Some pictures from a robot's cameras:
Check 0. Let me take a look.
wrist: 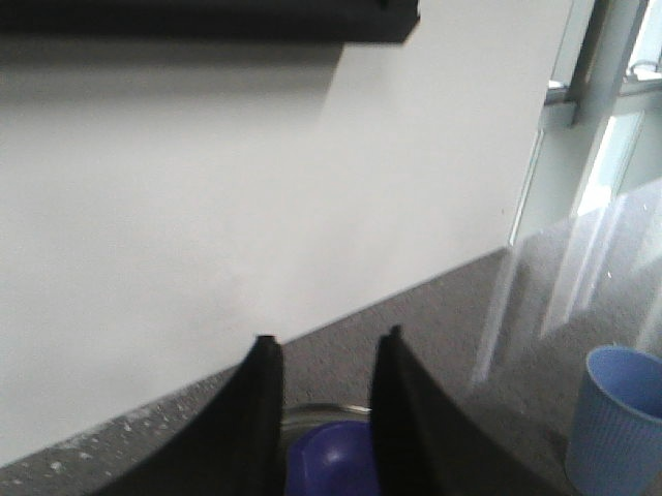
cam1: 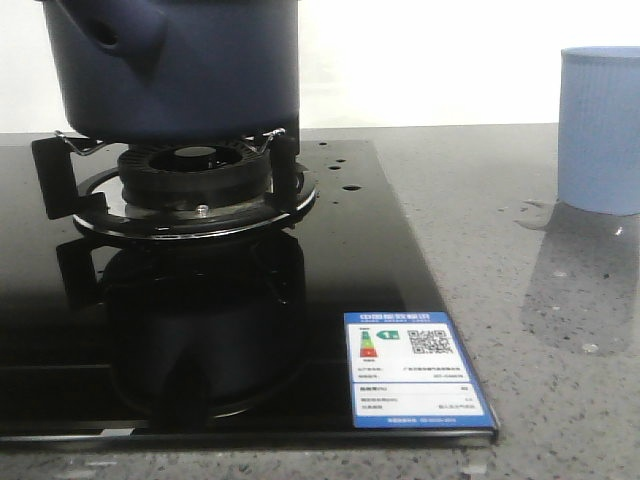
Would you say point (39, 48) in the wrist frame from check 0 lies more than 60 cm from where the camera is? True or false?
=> False
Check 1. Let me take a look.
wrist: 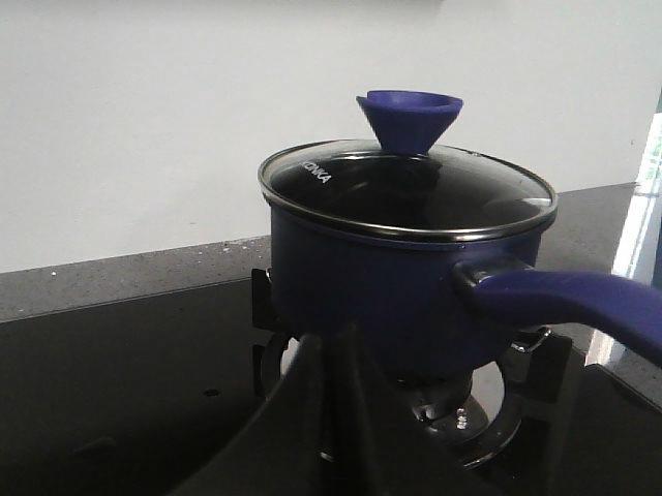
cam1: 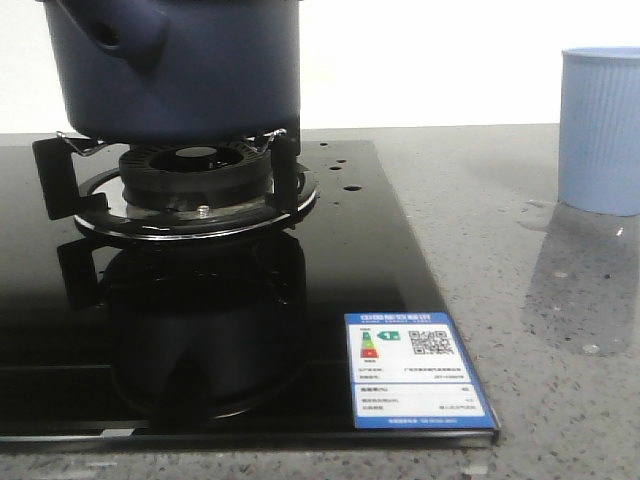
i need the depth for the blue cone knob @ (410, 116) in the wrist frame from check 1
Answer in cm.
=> 26.8
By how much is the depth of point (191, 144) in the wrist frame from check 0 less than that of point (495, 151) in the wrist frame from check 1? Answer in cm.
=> 27.4
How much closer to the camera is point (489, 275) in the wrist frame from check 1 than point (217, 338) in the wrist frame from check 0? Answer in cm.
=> 23.4
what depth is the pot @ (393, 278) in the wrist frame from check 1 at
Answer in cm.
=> 24.0
